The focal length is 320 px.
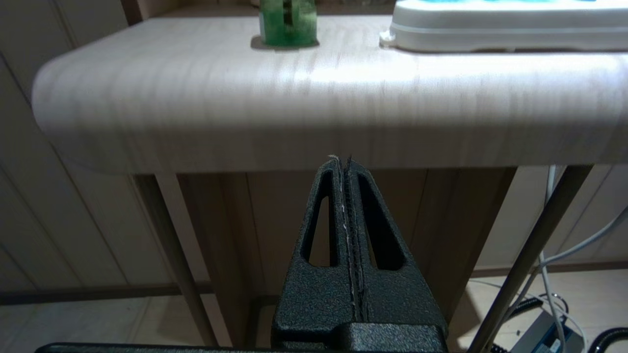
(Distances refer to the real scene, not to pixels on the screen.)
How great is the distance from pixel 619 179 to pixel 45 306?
5.137 feet

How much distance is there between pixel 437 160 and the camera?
0.732 ft

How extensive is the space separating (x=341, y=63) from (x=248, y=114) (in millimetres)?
74

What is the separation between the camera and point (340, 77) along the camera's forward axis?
0.209 metres

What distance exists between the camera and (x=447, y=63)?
21.4cm

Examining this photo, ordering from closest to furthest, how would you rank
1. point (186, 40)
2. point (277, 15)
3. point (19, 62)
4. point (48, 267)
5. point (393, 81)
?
point (393, 81), point (277, 15), point (186, 40), point (19, 62), point (48, 267)

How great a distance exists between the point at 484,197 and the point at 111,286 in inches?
42.31

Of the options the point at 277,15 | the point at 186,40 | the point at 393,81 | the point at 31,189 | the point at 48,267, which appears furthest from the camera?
the point at 48,267

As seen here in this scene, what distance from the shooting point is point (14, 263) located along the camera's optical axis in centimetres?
93.4

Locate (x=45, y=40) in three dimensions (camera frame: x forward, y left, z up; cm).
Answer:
(55.8, 47.5, 24.8)

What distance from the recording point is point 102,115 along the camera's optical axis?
20.6 cm

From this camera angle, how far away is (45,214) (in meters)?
0.816

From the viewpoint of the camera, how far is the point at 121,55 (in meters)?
0.241

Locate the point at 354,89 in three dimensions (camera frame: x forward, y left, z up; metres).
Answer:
(0.205, -0.026, 0.059)

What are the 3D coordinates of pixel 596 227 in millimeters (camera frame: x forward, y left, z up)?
(835, -748, -124)

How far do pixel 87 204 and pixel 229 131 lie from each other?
30.75 inches

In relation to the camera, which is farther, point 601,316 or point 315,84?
point 601,316

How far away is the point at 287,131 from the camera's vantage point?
21.1cm

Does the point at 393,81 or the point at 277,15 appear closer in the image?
the point at 393,81

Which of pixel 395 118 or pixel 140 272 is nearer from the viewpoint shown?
pixel 395 118

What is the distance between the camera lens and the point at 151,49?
25.5cm

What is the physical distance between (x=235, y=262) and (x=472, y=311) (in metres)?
0.630

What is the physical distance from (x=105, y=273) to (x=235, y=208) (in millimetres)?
596
